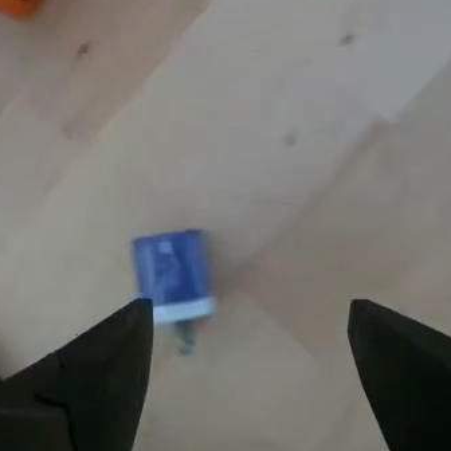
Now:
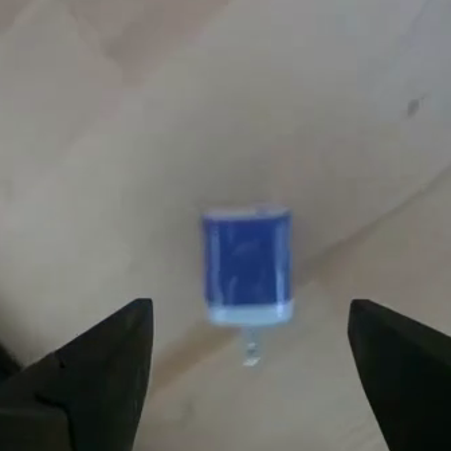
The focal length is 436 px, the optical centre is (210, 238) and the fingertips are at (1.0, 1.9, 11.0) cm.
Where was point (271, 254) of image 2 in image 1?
[187, 259]
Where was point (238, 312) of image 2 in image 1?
[168, 309]
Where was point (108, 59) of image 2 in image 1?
[67, 137]
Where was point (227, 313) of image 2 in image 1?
[160, 311]
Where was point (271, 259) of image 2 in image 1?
[188, 263]
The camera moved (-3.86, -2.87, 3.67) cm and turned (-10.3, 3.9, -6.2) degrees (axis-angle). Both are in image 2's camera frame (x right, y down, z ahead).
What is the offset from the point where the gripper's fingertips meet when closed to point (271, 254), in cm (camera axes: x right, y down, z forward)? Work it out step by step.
In image 1: (187, 259)
Lens distortion: small
With the camera's turn undone = (187, 259) rotated by (10.3, -3.9, 6.2) degrees = (159, 176)
Parallax in x = 159 - 271 = -112 px
Pixels from centre = 159 - 210 = -51 px
Depth = (focal length × move right - pixels from centre × move ahead) / parallax = (436 × (-3.86) - (-51) × 3.67) / (-112) = (-1682.96 - (-187.17)) / (-112) = -1495.79 / (-112) = 13.4 cm
Right of the camera = (x - centre x) × depth / focal length = (271 - 210) × 13.4 / 436 = 1.9 cm
Down from the camera = (y - centre y) × depth / focal length = (254 - 238) × 13.4 / 436 = 0.5 cm
From the fingertips = (right, down, depth) - fingertips = (1.9, 0.5, 13.4) - (1.0, 1.9, 11.0) = (0.9, -1.4, 2.4) cm
Between the fingers? no
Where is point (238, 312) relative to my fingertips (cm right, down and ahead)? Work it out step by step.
In image 1: (168, 309)
Lens distortion: small
With the camera's turn undone = (168, 309) rotated by (10.3, -3.9, 6.2) degrees = (135, 224)
Parallax in x = 135 - 238 = -103 px
Pixels from centre = 135 - 210 = -75 px
Depth = (focal length × move right - pixels from centre × move ahead) / parallax = (436 × (-3.86) - (-75) × 3.67) / (-103) = (-1682.96 - (-275.25)) / (-103) = -1407.71 / (-103) = 13.7 cm
Right of the camera = (x - centre x) × depth / focal length = (238 - 210) × 13.7 / 436 = 0.9 cm
Down from the camera = (y - centre y) × depth / focal length = (312 - 238) × 13.7 / 436 = 2.3 cm
From the fingertips = (right, down, depth) - fingertips = (0.9, 2.3, 13.7) - (1.0, 1.9, 11.0) = (-0.1, 0.4, 2.7) cm
Between the fingers? no
